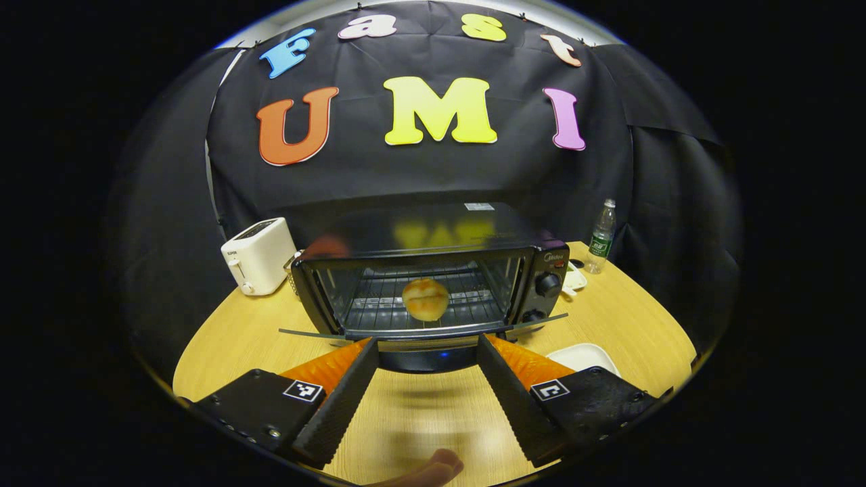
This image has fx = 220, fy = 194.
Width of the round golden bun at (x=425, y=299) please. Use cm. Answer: About 6.7cm
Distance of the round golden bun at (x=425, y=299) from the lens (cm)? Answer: About 28.3cm
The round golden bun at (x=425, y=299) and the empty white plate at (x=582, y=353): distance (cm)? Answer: About 27.6cm
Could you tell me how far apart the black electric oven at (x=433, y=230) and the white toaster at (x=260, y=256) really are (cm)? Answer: About 39.2cm
